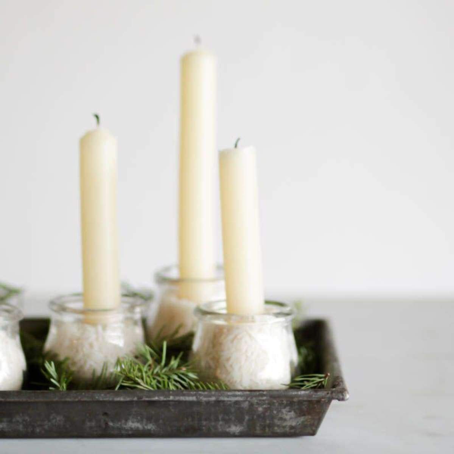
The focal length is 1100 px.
Please tell me how long the cream-colored wax candle at (196, 170) is.
A. 17.0 cm
B. 28.1 cm
C. 46.7 cm
A. 17.0 cm
4 cm wide hole, the short taper candle at (99, 218) pass or not
A. No
B. Yes
B. Yes
Set the gripper width for the small glass jar at (245, 346): how wide is it?
A. 3.1 cm
B. 0.8 cm
C. 6.1 cm
D. 1.5 cm
C. 6.1 cm
Would the cream-colored wax candle at (196, 170) make it through a 1 cm-wide passage?
A. No
B. Yes
A. No
how far is it the short taper candle at (99, 218) to the evergreen sprig at (159, 372)
A. 3.1 cm
B. 5.6 cm
C. 10.3 cm
C. 10.3 cm
